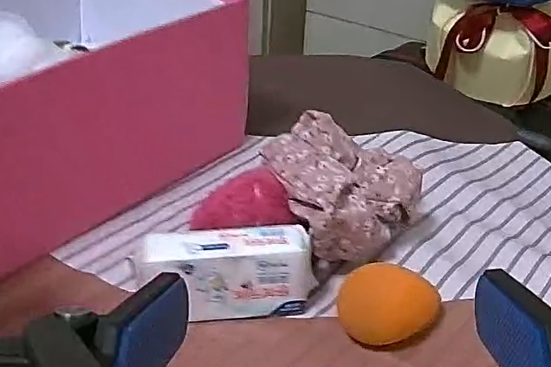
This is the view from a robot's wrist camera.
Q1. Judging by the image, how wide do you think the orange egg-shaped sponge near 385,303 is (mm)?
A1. about 50mm

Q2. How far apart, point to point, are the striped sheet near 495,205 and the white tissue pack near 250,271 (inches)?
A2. about 7.7in

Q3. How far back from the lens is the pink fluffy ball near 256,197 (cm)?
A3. about 32.3cm

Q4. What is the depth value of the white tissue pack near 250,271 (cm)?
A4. about 30.0cm

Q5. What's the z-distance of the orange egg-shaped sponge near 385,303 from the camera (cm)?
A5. about 29.3cm

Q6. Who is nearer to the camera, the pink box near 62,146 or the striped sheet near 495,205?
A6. the pink box

